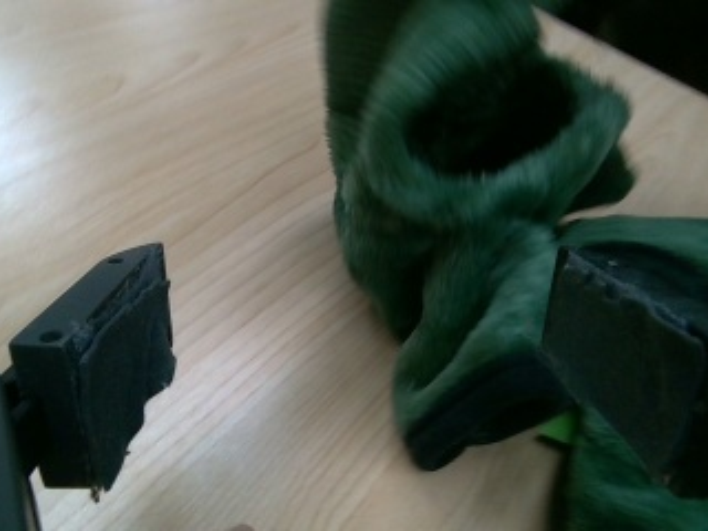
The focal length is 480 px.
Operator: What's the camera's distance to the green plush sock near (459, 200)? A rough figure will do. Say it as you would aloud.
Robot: One hundred forty-three millimetres
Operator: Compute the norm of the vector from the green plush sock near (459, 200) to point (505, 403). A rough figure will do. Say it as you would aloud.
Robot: Fifty-nine millimetres
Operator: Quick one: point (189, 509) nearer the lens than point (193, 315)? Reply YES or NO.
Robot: YES
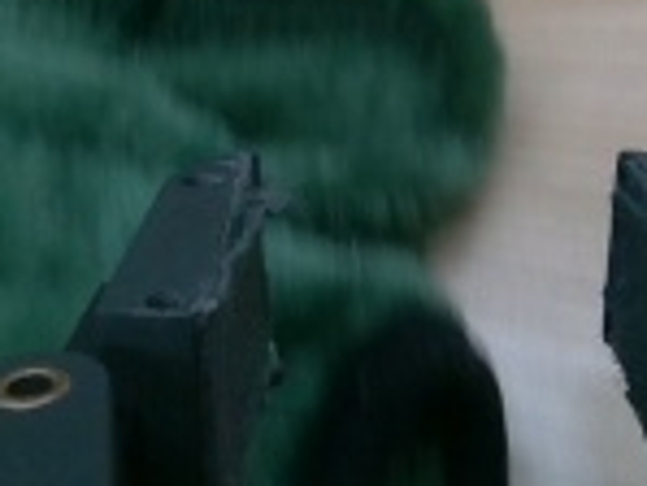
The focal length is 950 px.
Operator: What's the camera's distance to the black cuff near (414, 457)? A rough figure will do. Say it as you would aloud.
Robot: One hundred seven millimetres
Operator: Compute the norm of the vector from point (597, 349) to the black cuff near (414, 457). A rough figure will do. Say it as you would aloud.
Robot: Forty-four millimetres
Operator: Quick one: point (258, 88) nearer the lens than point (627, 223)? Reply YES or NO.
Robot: NO
